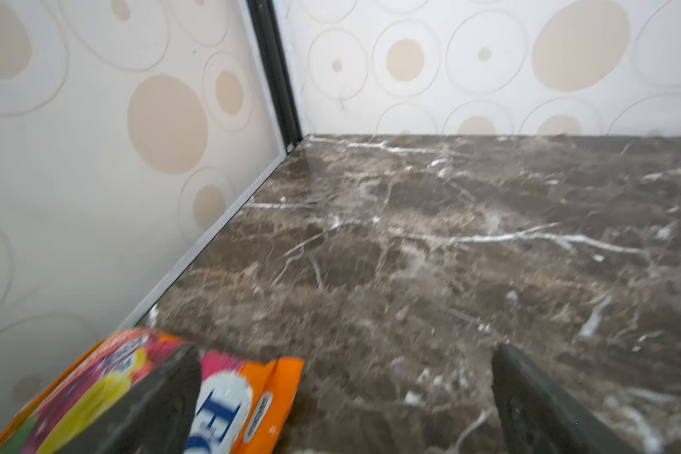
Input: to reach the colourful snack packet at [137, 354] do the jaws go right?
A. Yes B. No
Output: B
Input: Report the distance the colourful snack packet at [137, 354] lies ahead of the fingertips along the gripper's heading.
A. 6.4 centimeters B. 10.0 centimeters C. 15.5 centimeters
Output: A
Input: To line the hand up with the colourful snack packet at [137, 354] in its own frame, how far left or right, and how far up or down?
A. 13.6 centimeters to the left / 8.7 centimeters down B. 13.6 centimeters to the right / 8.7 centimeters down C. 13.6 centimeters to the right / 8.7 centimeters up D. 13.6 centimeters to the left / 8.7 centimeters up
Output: A
